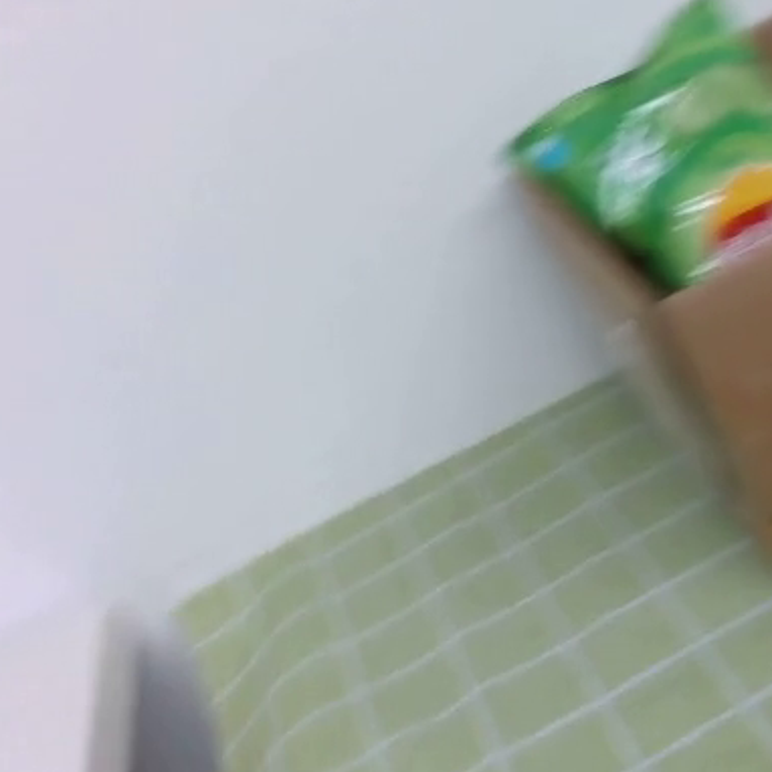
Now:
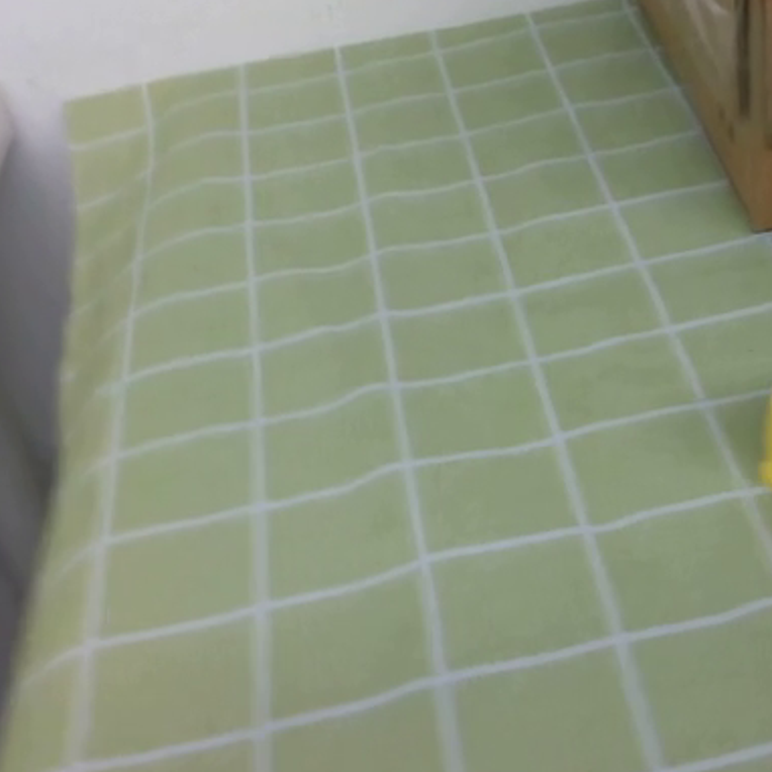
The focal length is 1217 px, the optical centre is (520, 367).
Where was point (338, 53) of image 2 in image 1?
[390, 495]
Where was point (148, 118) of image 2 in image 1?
[249, 600]
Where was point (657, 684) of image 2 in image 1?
out of view
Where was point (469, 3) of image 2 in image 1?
[488, 418]
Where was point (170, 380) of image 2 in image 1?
out of view
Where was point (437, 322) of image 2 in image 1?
[545, 747]
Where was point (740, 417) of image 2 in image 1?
out of view
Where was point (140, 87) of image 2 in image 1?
[235, 575]
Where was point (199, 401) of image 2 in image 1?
out of view
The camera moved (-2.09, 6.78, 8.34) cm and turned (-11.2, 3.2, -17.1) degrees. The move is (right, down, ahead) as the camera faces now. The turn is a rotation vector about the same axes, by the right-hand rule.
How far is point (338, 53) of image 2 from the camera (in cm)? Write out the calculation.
In image 1: (390, 495)
Lens distortion: small
Corrected for the turn = (390, 495) rotated by (11.2, -3.2, 17.1) degrees = (324, 205)
Shift in y = 205 - 53 = 152 px
Pixels from centre = 205 - 367 = -162 px
Depth = (focal length * move down - pixels from centre * move ahead) / shift = (1217 * 6.78 - (-162) * 8.34) / 152 = (8251.26 - (-1351.08)) / 152 = 9602.34 / 152 = 63.2 cm
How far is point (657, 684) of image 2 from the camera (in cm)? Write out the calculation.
In image 1: out of view, so can't triangulate
Estimated depth: about 32.6 cm
